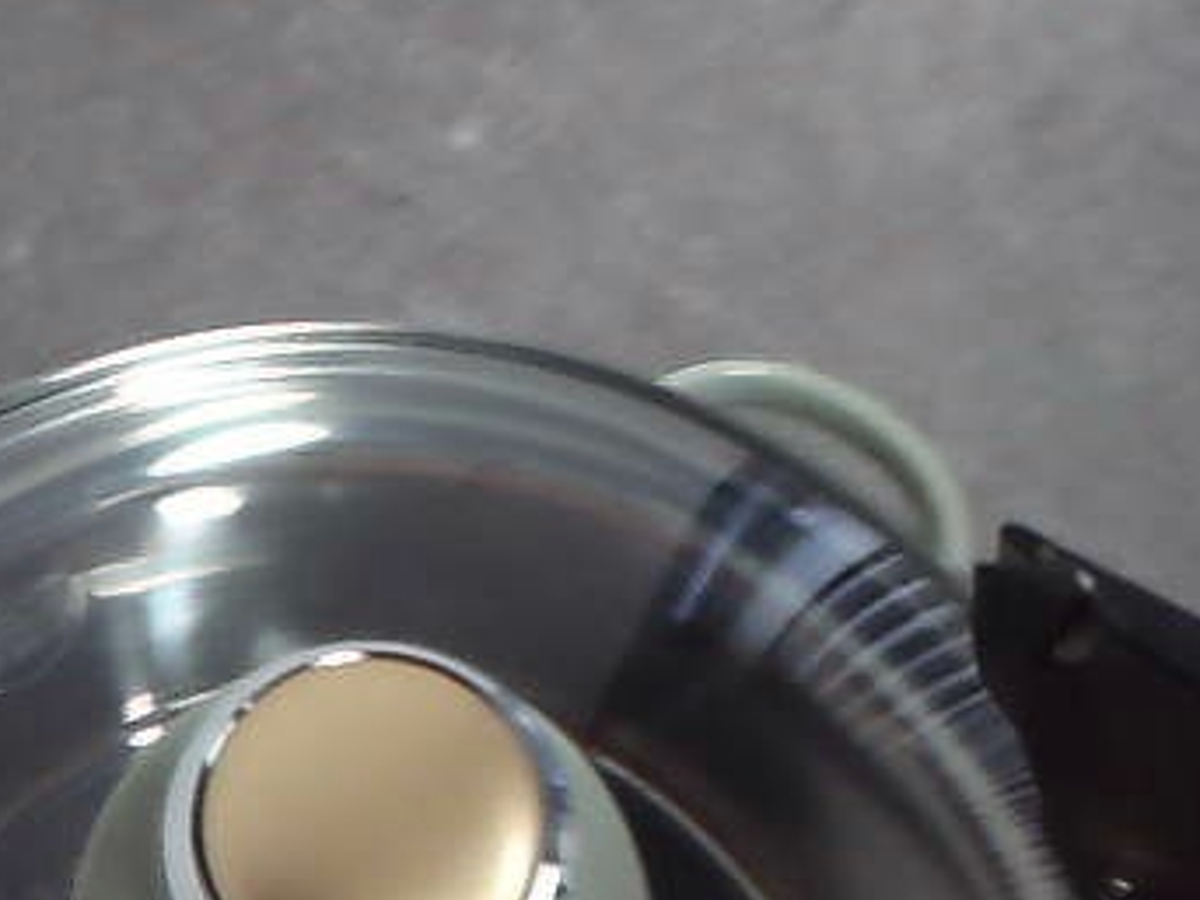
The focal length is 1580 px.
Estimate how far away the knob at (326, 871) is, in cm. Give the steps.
Real size ~ 6.9 cm
Opposite edges: (82, 871), (641, 871)
Size in the image = 641 - 82 = 559 px
Depth = focal length * real size / size in the image = 1580 * 6.9 / 559 = 19.5 cm
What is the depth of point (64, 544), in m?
0.28
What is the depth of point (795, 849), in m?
0.30
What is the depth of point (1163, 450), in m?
0.47
